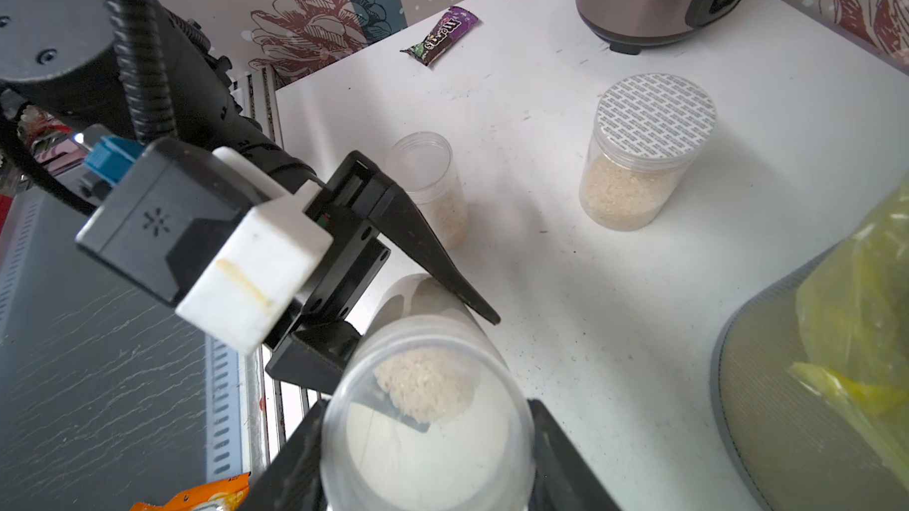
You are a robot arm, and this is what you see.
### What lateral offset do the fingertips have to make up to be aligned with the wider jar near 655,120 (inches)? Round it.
That's 7 inches right.

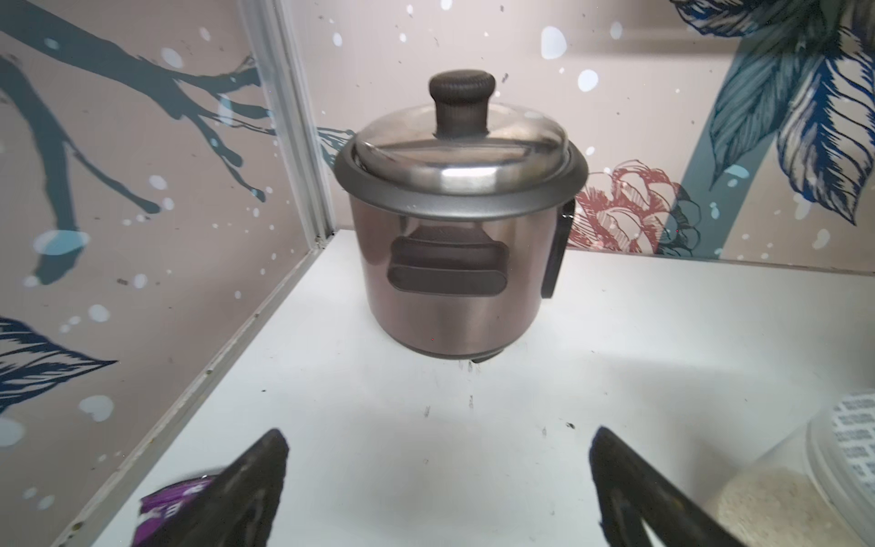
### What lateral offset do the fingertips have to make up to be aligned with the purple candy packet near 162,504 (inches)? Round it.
That's 7 inches left.

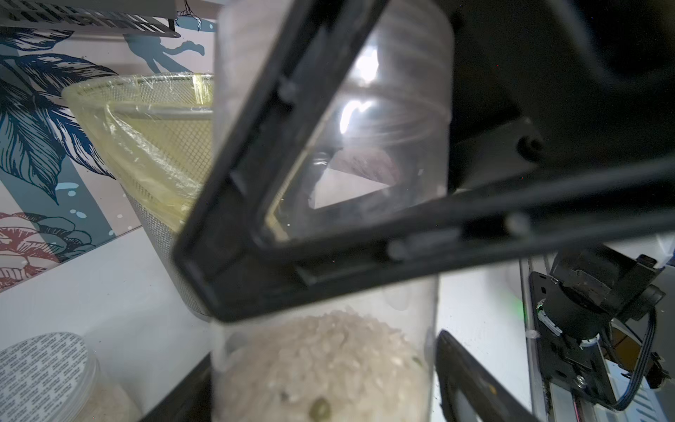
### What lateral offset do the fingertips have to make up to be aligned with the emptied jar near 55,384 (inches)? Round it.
That's 8 inches left.

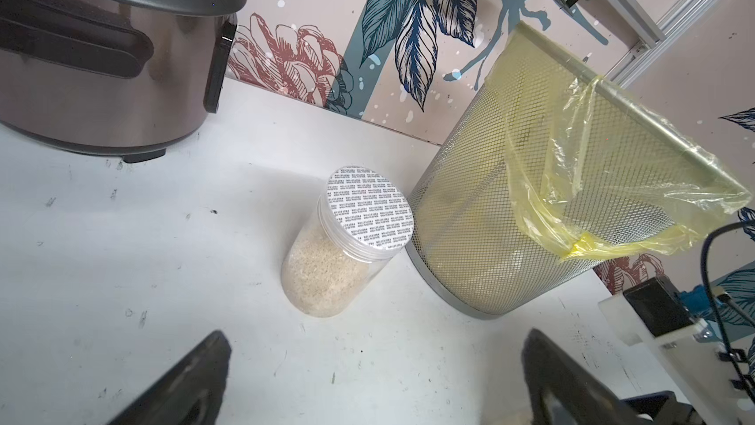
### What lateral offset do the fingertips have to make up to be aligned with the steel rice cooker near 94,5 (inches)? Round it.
That's 7 inches left.

